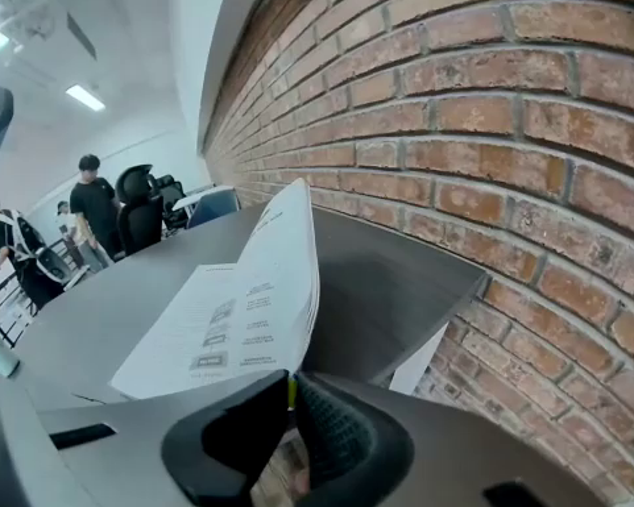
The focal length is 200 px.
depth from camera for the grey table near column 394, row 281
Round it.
About 11in.
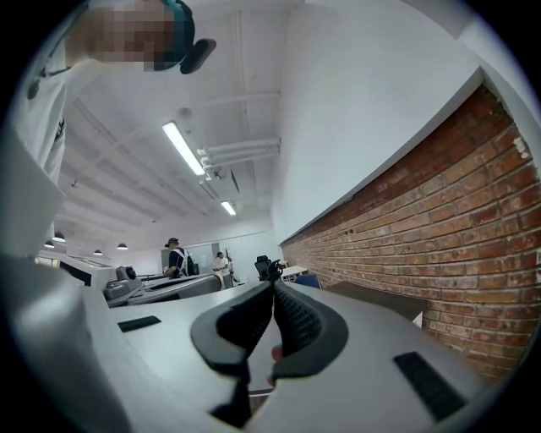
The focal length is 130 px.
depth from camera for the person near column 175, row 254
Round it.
About 84in.
